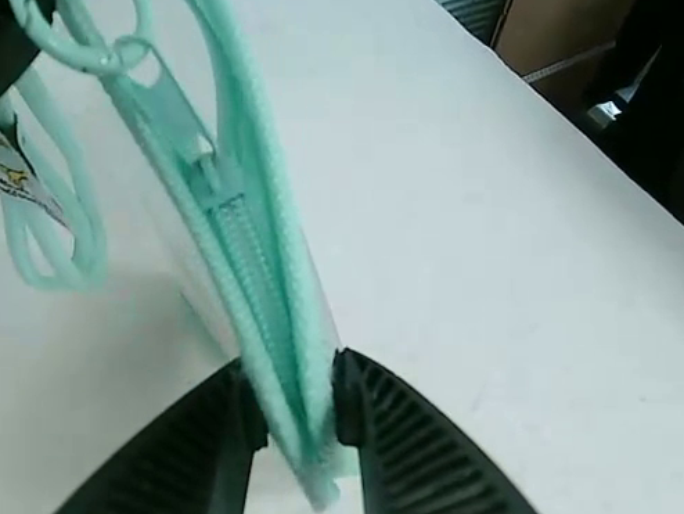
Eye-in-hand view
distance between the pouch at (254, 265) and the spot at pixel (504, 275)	9.7 inches
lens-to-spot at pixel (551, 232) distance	14.7 inches
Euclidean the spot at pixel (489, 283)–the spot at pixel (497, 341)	1.4 inches
